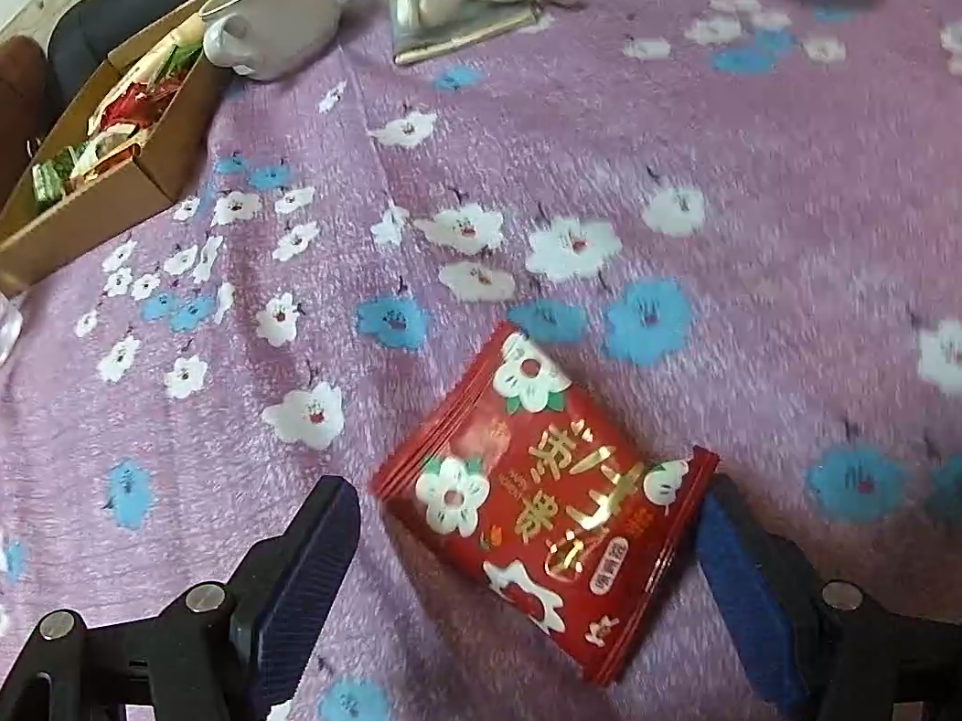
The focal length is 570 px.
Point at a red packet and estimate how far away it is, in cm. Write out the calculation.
Position in the image: (522, 483)
Edge pixels: (487, 585), (618, 428)
Apparent size = sqrt((618 - 487)^2 + (585 - 428)^2) = 204 px
Actual size: about 4.5 cm
Depth = focal length * actual size / apparent size = 570 * 4.5 / 204 = 12.6 cm
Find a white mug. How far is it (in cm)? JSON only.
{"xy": [273, 17], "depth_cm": 26.7}
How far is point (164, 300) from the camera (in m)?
0.20
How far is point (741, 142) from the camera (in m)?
0.18
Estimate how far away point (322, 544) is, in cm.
9.3
